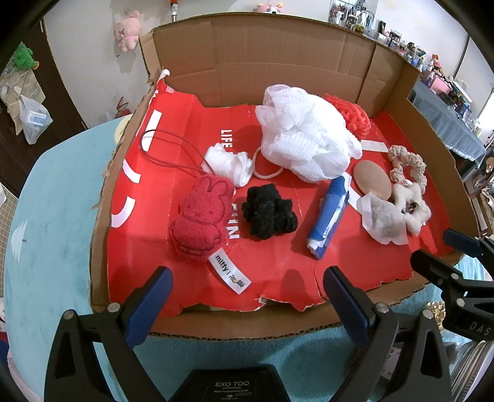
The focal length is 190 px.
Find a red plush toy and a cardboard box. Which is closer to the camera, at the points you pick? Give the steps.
Red plush toy: at (198, 232), depth ≈ 12.6 cm
Cardboard box: at (223, 59), depth ≈ 17.1 cm
Compare the depths: 12.6 < 17.1
Closer to the camera: red plush toy
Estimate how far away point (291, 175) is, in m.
0.180
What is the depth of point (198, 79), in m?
0.191
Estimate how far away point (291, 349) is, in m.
0.119
